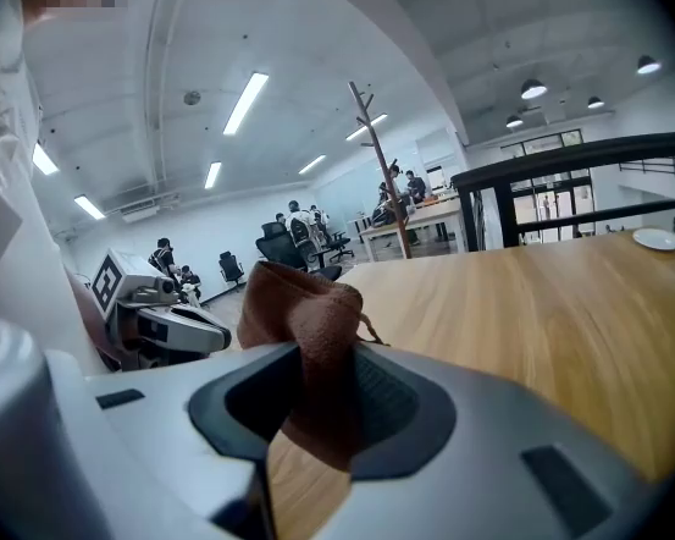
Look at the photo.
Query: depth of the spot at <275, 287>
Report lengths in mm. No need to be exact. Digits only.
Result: 119
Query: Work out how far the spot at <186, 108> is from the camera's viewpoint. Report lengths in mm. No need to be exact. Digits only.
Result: 1769
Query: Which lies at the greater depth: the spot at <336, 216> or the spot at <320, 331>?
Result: spot at <336, 216>
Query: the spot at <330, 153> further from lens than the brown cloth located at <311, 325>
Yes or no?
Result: yes
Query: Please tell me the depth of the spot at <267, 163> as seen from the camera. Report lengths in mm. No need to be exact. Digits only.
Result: 4802
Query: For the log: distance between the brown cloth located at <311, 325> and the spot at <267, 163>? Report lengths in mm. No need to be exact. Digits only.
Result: 6075
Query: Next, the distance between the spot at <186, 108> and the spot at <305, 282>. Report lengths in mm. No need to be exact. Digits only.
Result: 3924
